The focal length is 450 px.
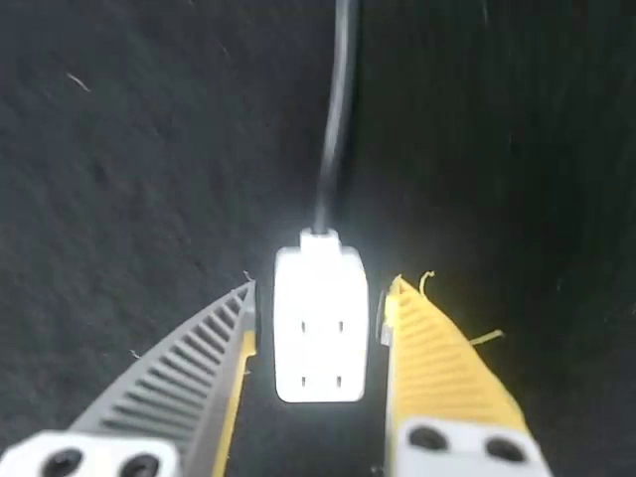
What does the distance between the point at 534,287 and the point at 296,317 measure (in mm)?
92

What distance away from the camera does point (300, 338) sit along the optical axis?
5.21 inches

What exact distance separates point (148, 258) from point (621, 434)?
0.21m

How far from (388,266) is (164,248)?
7.7 centimetres

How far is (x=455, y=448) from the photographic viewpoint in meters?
0.07

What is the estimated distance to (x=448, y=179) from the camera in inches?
5.84

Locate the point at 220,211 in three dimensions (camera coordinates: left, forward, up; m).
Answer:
(0.028, 0.149, 0.007)

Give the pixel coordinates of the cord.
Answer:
[337, 120]

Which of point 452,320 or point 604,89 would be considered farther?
point 452,320

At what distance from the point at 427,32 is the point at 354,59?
22mm

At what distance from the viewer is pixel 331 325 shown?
0.13 meters

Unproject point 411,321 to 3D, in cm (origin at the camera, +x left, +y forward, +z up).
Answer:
(-2.6, 11.0, -2.2)

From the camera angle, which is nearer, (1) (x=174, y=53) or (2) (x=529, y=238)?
(1) (x=174, y=53)

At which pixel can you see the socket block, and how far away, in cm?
(320, 328), 13.1 cm

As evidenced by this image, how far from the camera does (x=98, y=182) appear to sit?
0.14 metres

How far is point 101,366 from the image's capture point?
16.9 cm

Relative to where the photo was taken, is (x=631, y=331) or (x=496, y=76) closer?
(x=496, y=76)

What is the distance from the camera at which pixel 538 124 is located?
0.14 m

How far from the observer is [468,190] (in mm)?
150
